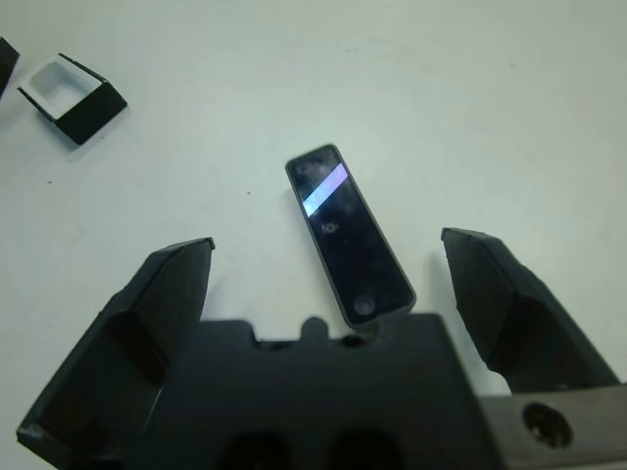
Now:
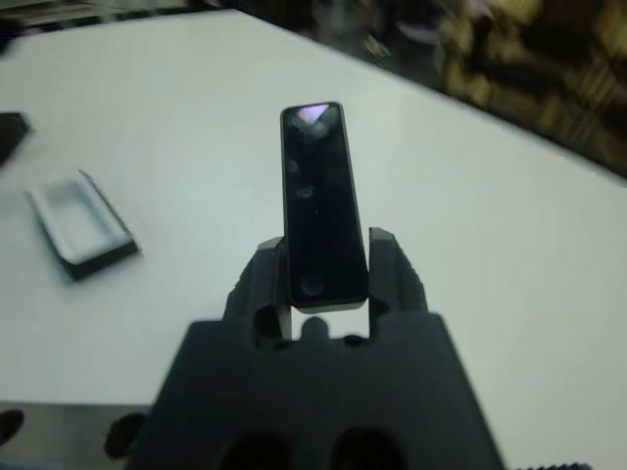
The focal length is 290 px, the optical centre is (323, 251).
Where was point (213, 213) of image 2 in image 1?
[189, 53]
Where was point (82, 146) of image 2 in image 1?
[61, 47]
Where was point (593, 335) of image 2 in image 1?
out of view
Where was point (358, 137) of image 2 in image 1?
out of view
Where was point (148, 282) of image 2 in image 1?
[141, 129]
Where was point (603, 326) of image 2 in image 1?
out of view
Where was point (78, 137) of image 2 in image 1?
[56, 42]
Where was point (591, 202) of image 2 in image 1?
out of view
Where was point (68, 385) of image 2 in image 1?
[92, 225]
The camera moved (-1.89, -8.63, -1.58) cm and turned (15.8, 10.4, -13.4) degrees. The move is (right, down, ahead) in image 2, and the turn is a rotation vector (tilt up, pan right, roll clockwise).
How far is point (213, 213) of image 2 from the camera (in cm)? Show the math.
In image 1: (189, 53)
Lens distortion: small
Without the rotation = (189, 53) rotated by (-15.8, -10.4, 13.4) degrees = (185, 114)
Shift in y = 114 - 213 = -99 px
Pixels from centre = 114 - 251 = -137 px
Depth = (focal length × move down - pixels from centre × move ahead) / shift = (290 × (-8.63) - (-137) × (-1.58)) / (-99) = (-2502.7 - 216.46) / (-99) = -2719.16 / (-99) = 27.5 cm
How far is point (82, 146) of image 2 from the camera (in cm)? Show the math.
In image 1: (61, 47)
Lens distortion: too large to triangulate
Depth by eye ≈ 32.3 cm
